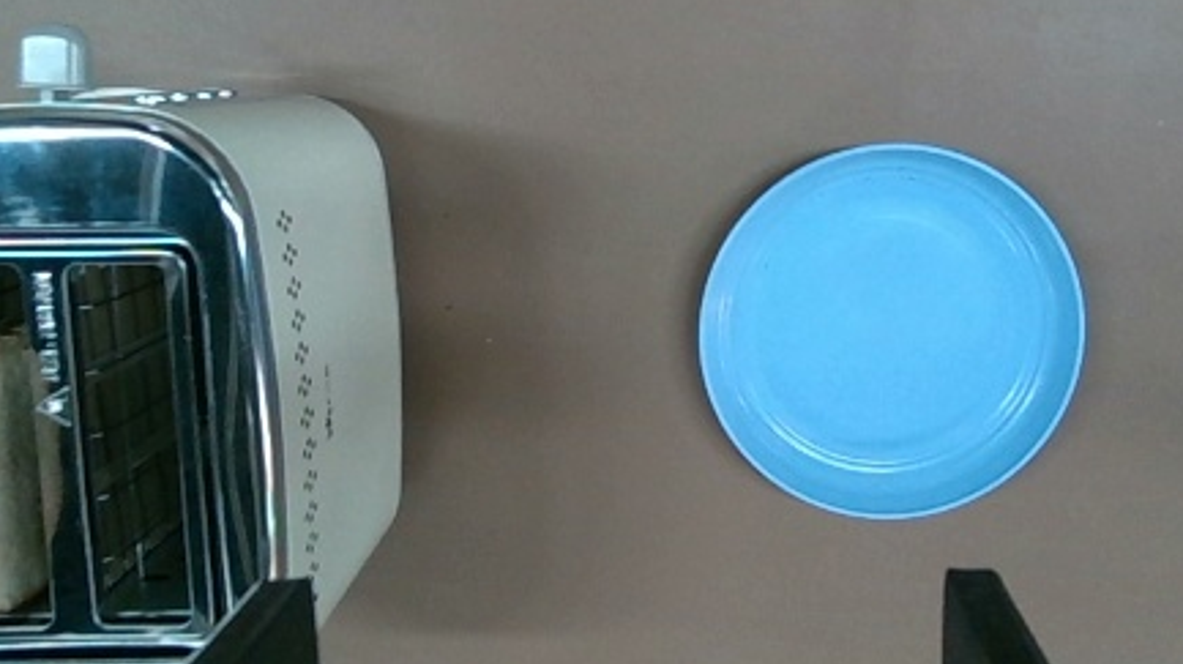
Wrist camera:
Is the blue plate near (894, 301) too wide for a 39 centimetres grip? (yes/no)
no
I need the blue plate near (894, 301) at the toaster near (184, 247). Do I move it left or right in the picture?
left
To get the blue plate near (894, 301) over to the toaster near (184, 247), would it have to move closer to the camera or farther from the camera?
closer
